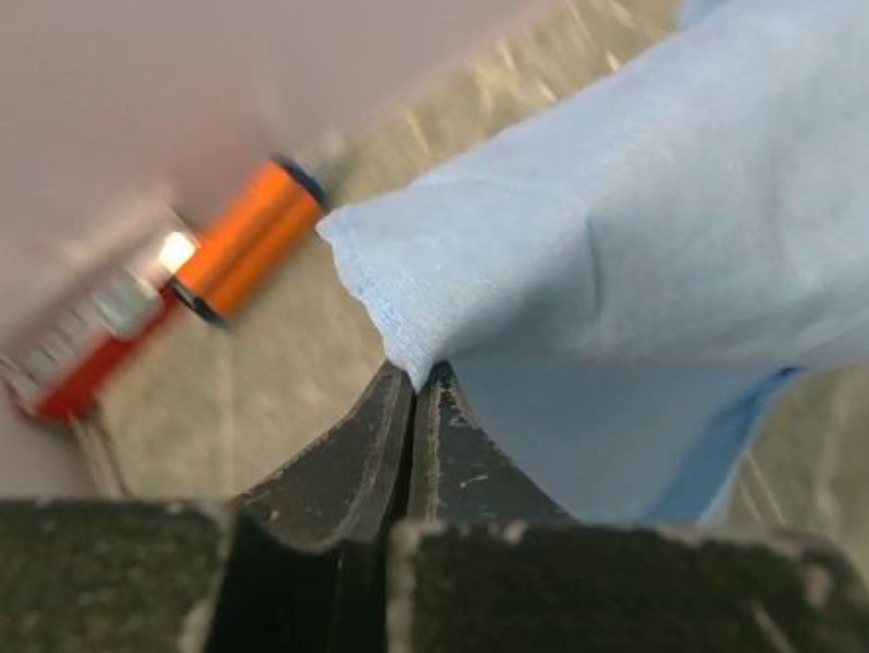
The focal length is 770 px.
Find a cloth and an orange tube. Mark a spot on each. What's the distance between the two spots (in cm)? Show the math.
Cloth: at (830, 179), depth ≈ 18.6 cm
Orange tube: at (280, 209), depth ≈ 59.5 cm
Offset in the image plane ≈ 22.7 cm
Depth offset = 59.5 − 18.6 = 40.9 cm
Total distance = √(offset in the image plane² + depth offset²) = √(22.7² + 40.9²) = 46.8 cm
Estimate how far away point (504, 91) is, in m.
0.649
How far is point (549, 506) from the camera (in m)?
0.078
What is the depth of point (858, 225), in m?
0.185
